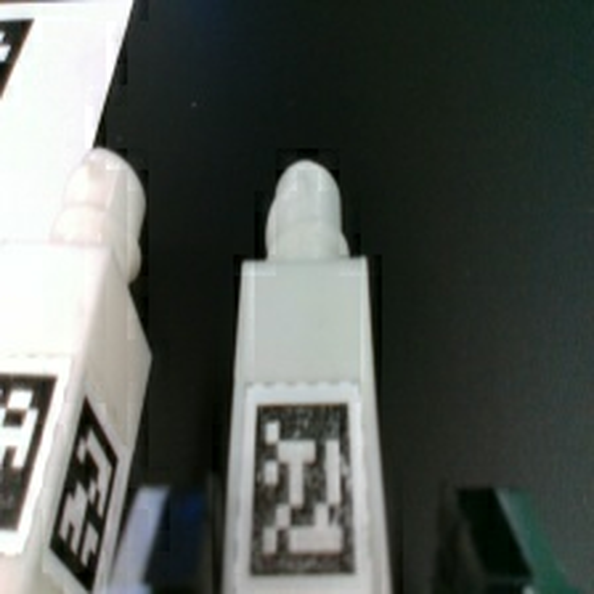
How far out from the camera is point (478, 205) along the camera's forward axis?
0.472 ft

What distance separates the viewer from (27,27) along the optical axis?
190 mm

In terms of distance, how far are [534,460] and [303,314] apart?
68mm

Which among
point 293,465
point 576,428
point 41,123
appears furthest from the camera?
point 41,123

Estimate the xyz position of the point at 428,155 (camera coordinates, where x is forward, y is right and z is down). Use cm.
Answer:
(15.3, 4.6, -2.8)

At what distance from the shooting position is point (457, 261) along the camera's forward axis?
0.136m

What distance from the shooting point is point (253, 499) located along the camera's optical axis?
81 mm

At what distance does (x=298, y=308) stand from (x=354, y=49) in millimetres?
103

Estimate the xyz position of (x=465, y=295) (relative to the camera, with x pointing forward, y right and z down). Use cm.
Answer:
(13.1, 5.1, 0.1)

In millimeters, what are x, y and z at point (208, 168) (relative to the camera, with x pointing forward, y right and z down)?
(155, -34, -26)

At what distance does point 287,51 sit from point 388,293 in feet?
0.264

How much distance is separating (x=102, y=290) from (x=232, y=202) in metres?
0.057

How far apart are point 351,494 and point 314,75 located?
116 millimetres

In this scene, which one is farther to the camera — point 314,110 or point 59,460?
point 314,110

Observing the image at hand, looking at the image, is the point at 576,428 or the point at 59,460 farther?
the point at 576,428

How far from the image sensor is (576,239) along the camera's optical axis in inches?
5.41

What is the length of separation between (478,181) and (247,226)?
81 mm

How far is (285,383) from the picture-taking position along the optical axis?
89mm

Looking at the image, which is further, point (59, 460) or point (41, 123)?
point (41, 123)

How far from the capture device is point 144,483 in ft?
0.374

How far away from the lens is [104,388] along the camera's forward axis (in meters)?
0.102

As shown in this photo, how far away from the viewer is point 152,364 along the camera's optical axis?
127 millimetres

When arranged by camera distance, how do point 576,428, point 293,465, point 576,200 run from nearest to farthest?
1. point 293,465
2. point 576,428
3. point 576,200
